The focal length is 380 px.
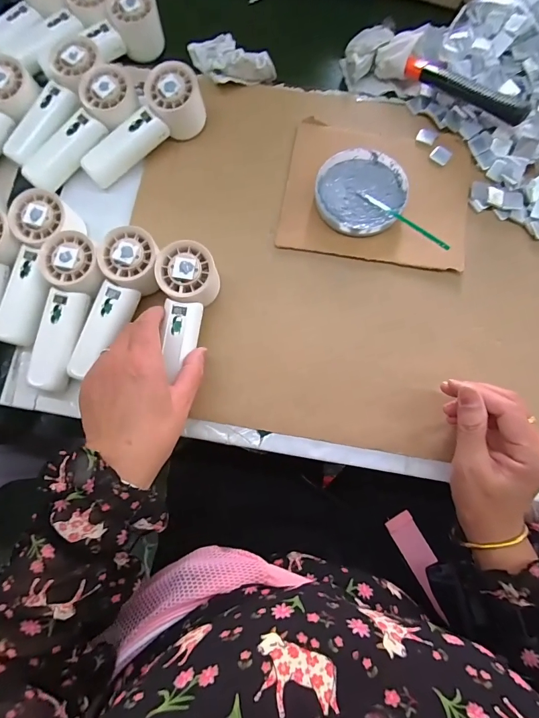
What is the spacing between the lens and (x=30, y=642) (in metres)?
0.26

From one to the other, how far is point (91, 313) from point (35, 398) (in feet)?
0.37

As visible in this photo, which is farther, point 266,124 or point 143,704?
point 266,124

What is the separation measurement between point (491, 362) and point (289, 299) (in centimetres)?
22.2

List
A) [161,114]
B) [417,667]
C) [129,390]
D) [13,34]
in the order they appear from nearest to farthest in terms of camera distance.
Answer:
[417,667], [129,390], [161,114], [13,34]

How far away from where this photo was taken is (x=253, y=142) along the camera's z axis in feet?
1.49

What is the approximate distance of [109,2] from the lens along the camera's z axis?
1.503ft

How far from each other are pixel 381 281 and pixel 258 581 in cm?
32.3

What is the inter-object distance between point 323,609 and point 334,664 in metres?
0.03

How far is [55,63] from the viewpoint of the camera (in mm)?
426

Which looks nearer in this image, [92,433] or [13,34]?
[92,433]

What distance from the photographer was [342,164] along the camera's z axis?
44.1 centimetres

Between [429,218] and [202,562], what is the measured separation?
43.9cm

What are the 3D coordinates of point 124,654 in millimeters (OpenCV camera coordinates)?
(-123, 250, 320)

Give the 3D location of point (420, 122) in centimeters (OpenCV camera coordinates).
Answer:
(18.3, -28.7, 45.9)

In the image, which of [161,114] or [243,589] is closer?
[243,589]

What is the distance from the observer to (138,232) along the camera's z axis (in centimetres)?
37.7

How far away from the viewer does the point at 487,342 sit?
402 mm

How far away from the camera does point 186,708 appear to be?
17.5 centimetres

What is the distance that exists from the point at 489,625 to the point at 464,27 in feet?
2.16

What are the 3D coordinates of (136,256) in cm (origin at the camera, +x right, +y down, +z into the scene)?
(-13.0, -10.0, 36.9)

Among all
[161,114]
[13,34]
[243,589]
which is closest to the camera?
[243,589]

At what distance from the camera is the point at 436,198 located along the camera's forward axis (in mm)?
436
